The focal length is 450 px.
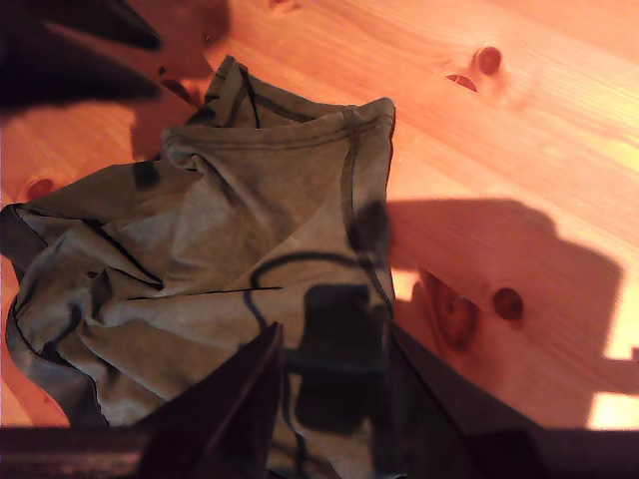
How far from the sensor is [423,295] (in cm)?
23.4

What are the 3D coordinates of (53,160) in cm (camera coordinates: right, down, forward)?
(-20.6, -6.0, 34.5)

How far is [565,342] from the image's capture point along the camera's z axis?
0.21 meters

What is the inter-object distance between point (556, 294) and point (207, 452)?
7.46 inches

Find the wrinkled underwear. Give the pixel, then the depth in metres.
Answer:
(230,229), 0.254 metres

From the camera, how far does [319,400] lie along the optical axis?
0.729 feet

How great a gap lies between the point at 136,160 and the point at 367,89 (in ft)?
0.55

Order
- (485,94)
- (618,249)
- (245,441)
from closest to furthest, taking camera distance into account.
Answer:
(245,441)
(618,249)
(485,94)

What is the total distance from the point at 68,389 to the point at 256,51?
0.806ft

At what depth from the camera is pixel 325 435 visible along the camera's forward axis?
0.713 ft

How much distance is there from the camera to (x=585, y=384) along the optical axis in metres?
0.20

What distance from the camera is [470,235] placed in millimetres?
232

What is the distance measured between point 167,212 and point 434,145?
158 mm

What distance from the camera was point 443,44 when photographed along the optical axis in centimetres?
25.7

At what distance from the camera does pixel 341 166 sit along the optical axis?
0.25m

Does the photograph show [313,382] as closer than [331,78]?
Yes

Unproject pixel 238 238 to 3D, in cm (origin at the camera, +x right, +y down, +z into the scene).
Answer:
(-4.9, -0.1, 25.3)

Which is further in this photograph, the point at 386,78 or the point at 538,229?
the point at 386,78
